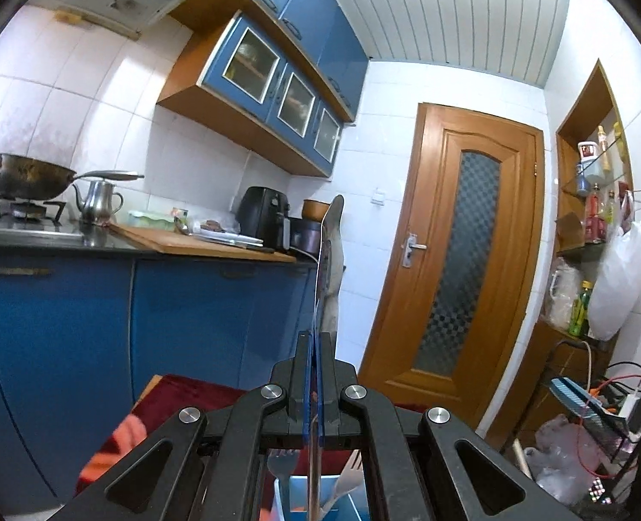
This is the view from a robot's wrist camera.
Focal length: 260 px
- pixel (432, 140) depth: 4.4 ft
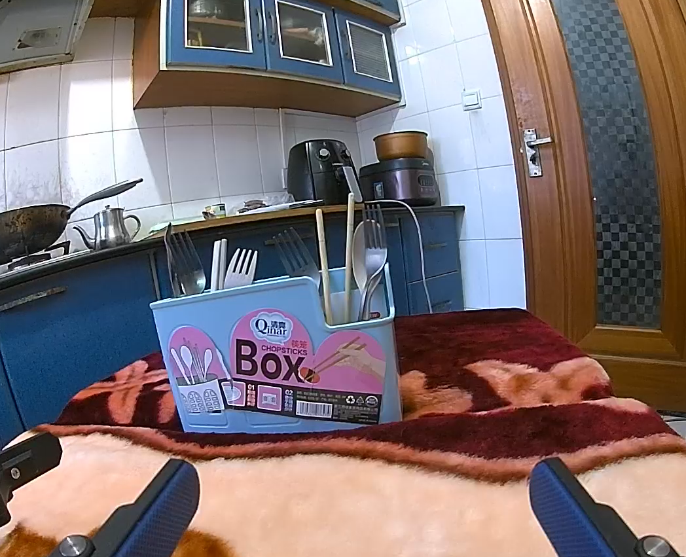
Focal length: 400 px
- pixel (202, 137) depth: 4.6 ft
